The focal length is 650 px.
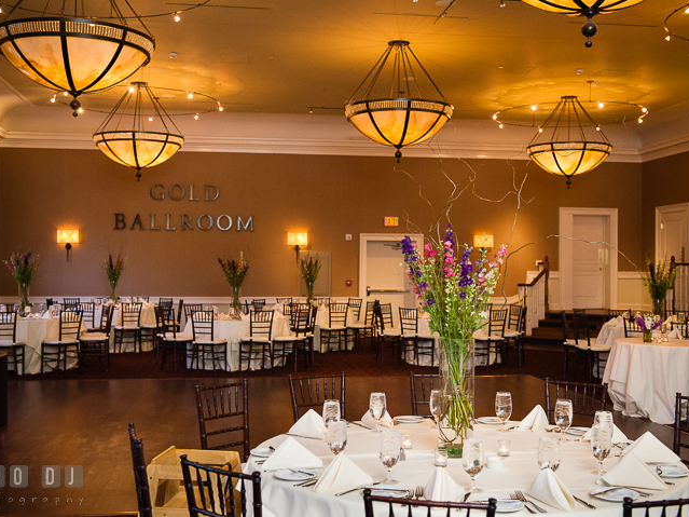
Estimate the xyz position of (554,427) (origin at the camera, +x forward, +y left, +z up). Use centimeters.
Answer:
(334, -107, -86)

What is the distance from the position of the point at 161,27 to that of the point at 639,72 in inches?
280

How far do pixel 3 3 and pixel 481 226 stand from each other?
10142mm

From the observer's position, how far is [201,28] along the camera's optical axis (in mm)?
8364

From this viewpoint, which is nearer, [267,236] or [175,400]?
[175,400]

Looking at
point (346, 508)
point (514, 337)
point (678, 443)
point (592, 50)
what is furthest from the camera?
point (514, 337)

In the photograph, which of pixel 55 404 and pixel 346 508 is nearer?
pixel 346 508

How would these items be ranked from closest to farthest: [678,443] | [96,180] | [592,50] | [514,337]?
[678,443] < [592,50] < [514,337] < [96,180]

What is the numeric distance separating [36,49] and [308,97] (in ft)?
24.1

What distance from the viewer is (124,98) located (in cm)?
1198

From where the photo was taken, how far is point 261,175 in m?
14.0

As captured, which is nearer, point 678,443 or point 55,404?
point 678,443

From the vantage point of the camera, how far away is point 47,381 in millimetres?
8813

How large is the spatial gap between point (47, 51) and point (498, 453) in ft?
14.2

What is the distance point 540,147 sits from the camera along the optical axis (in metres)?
10.7

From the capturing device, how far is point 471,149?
1441 centimetres

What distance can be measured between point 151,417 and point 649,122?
11.8 m

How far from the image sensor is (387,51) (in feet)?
29.9

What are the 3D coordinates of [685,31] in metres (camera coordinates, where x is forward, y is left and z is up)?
(8.37, -4.35, 2.89)

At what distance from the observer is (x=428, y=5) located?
752 centimetres

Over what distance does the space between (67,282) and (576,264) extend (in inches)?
440

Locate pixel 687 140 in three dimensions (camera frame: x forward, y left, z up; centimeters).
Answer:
(1316, -687, 236)

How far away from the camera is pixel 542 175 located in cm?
1479
